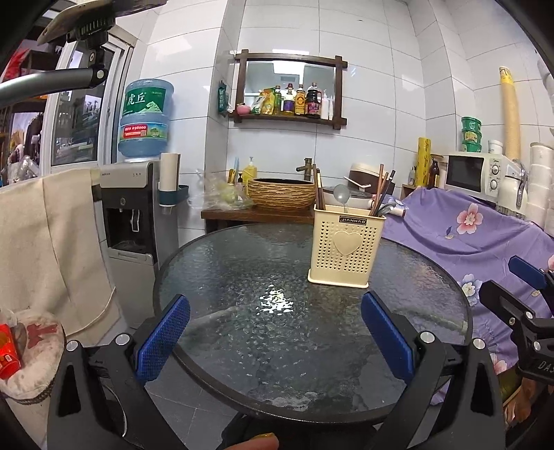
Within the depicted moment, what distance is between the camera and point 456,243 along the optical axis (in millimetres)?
699

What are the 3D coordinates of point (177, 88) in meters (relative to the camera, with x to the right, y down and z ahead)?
(-0.538, -0.786, 0.862)

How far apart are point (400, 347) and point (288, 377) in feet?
0.663

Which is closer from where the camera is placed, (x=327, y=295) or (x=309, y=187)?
(x=327, y=295)

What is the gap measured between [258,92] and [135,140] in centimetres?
90.5

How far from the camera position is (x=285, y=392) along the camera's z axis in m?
0.194

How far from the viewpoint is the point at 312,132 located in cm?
130.8

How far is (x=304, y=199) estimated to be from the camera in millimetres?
1059

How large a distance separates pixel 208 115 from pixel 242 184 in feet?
1.562

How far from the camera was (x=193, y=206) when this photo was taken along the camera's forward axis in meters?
1.002

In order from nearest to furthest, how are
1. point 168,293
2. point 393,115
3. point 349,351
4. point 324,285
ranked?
point 349,351 → point 168,293 → point 324,285 → point 393,115

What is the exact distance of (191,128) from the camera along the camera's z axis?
37.05 inches

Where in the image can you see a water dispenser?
(133, 215)

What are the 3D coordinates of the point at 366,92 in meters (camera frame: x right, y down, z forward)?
(0.644, -1.010, 1.186)

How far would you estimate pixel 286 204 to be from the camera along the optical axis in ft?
3.394

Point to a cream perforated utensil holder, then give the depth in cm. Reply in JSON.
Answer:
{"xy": [346, 248], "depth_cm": 39.9}

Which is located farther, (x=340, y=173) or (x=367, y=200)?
(x=340, y=173)

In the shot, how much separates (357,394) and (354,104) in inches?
62.03

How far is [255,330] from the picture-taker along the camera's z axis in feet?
0.977

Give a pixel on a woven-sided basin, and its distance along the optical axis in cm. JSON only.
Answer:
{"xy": [281, 194], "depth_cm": 100.9}
